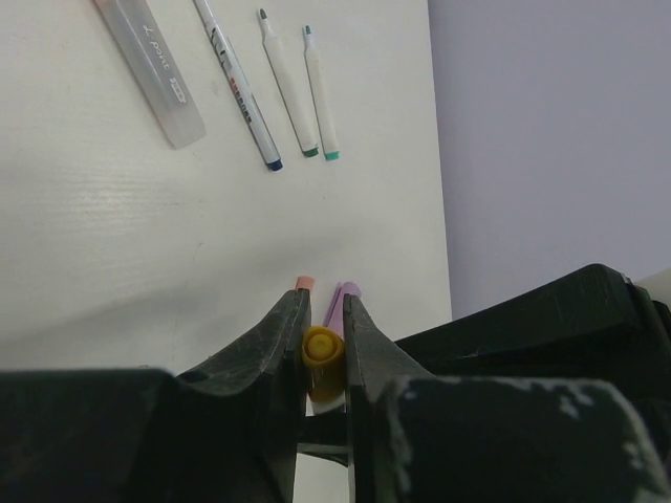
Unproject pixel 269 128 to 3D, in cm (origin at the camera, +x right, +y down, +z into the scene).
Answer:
(-5.2, -9.4, 30.1)

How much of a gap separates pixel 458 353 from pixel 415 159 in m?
0.48

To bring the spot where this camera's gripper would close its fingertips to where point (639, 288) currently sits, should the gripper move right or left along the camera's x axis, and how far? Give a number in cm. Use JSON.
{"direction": "right", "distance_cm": 10.1}

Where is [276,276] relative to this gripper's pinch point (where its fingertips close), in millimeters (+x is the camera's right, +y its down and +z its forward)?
(-43, -1, 154)

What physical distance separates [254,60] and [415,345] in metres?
0.24

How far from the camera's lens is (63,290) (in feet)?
0.57

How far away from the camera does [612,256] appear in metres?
0.63

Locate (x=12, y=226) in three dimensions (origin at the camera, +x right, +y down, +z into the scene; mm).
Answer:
(-129, -11, 160)

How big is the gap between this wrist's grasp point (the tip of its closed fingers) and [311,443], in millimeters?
49

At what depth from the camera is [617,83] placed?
601 mm

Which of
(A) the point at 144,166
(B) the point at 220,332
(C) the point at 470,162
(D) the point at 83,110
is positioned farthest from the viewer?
(C) the point at 470,162

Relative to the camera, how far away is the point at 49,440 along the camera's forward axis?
0.101 feet

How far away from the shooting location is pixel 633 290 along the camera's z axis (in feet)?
0.42

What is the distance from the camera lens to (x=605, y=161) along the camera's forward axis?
0.62m

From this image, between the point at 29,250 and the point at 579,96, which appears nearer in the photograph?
the point at 29,250

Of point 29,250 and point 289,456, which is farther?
point 29,250

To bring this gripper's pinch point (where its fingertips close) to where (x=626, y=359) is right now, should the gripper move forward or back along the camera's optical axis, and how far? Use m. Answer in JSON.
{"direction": "back", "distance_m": 0.024}

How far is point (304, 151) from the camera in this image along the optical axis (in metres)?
0.34

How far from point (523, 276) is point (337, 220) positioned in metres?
0.46

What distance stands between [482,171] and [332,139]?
1.438 ft

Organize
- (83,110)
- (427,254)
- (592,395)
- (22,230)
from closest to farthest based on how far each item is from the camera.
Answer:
(592,395) < (22,230) < (83,110) < (427,254)

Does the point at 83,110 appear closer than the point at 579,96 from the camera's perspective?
Yes

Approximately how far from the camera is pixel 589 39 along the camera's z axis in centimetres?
61.1

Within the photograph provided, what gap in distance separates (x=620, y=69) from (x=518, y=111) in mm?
145

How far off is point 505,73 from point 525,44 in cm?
5.0

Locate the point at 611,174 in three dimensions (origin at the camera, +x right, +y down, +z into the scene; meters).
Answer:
(0.415, -0.124, 0.620)

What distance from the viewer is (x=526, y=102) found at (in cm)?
66.6
